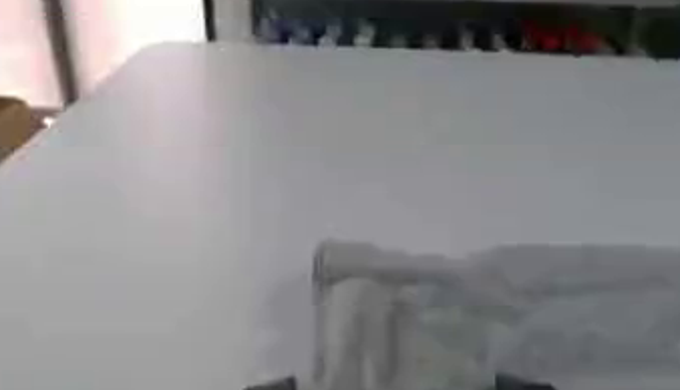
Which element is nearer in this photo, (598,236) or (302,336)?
(302,336)

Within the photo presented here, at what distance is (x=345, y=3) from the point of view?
5.002 feet

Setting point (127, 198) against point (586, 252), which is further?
point (127, 198)

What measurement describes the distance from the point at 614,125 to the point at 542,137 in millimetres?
62

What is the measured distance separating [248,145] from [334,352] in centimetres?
22.9

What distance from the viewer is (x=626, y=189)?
1.257 feet

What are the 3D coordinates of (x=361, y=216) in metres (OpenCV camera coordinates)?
(0.011, 0.012, 0.354)

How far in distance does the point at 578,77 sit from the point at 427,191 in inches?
10.05

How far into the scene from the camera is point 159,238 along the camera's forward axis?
1.101 feet

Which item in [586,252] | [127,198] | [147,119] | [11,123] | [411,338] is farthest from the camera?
[11,123]

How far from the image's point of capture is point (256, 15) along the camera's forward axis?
1575 millimetres

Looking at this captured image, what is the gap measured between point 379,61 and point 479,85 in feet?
0.325

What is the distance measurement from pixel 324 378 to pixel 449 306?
66mm

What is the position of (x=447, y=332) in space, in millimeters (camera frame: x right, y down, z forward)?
(41, 53, 250)

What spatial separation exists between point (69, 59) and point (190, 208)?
1880 mm

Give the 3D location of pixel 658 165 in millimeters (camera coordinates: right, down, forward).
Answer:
(200, -18, 411)

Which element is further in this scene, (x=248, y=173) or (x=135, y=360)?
(x=248, y=173)

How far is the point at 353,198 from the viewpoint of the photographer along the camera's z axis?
37.3cm

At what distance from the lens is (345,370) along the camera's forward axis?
225 millimetres

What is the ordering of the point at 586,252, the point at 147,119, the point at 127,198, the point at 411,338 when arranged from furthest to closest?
1. the point at 147,119
2. the point at 127,198
3. the point at 586,252
4. the point at 411,338

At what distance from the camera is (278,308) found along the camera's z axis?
0.930ft

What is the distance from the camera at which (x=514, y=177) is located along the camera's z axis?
0.396 metres

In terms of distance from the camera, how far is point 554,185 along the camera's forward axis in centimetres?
38.5
